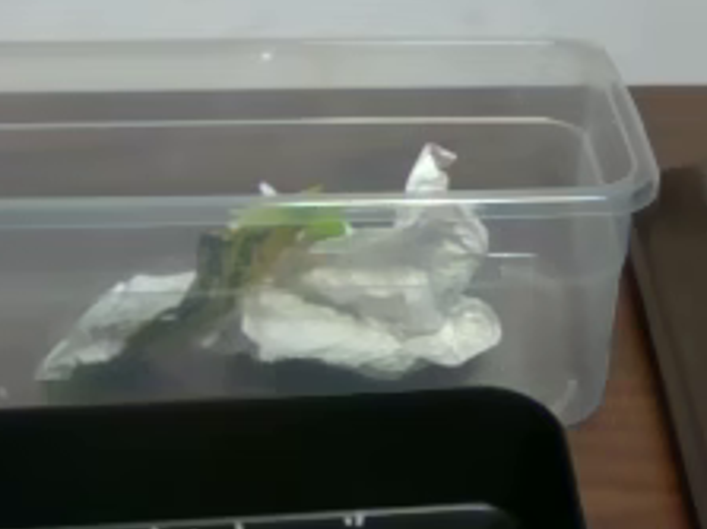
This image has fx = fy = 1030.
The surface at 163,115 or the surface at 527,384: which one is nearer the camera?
The surface at 527,384
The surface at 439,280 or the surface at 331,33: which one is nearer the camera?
The surface at 439,280
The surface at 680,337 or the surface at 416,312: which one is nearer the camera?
The surface at 416,312
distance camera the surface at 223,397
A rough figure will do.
351 mm
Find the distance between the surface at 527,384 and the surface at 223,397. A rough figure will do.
101 mm
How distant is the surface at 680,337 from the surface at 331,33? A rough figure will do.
300 mm
